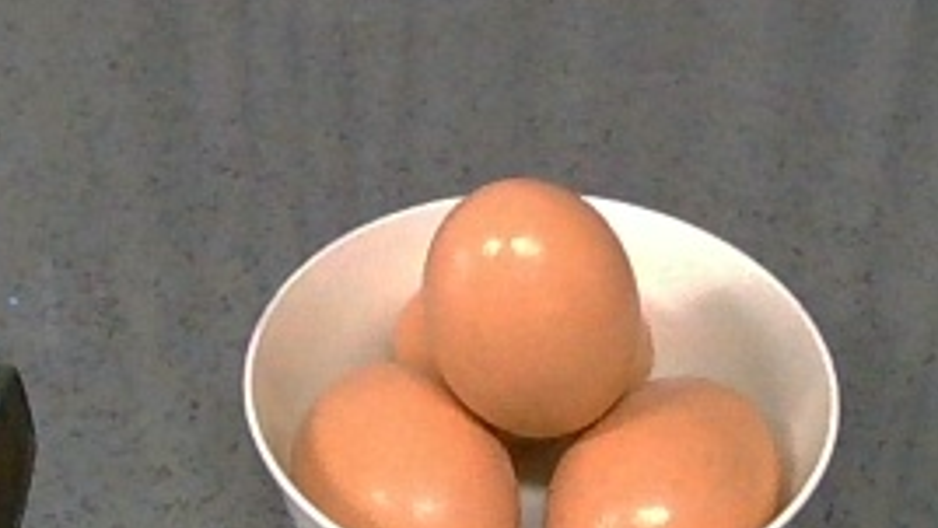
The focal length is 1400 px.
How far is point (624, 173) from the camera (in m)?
0.432
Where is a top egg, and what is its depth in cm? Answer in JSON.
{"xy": [530, 277], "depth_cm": 26.1}
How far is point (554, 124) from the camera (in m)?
0.457
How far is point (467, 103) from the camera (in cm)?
46.8
